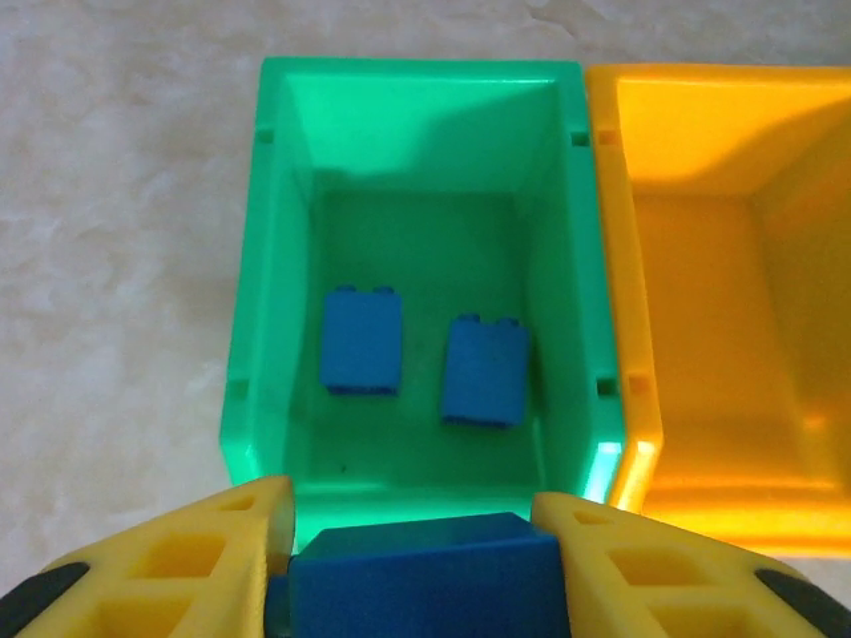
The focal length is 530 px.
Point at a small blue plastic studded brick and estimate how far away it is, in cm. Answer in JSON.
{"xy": [423, 588], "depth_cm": 7.1}
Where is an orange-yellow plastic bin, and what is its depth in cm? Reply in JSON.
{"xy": [745, 346], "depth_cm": 24.1}
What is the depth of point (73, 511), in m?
0.220
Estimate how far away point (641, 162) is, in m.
0.237
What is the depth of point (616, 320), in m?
0.165
